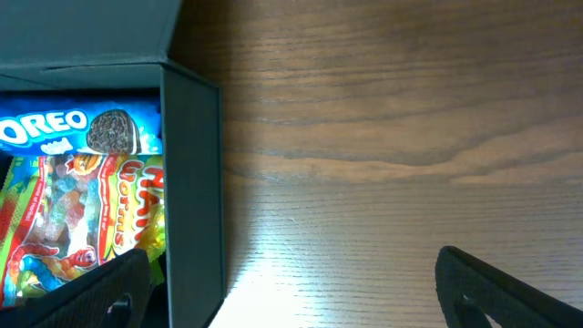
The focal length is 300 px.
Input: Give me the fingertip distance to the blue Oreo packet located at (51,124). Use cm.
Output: 21.6 centimeters
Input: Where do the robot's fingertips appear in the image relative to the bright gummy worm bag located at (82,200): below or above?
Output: below
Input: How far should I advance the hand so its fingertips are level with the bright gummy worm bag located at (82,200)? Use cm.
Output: 12.5 centimeters
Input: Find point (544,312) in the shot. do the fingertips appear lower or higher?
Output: higher
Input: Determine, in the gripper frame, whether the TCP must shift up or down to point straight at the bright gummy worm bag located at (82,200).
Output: down
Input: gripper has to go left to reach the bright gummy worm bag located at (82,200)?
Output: yes
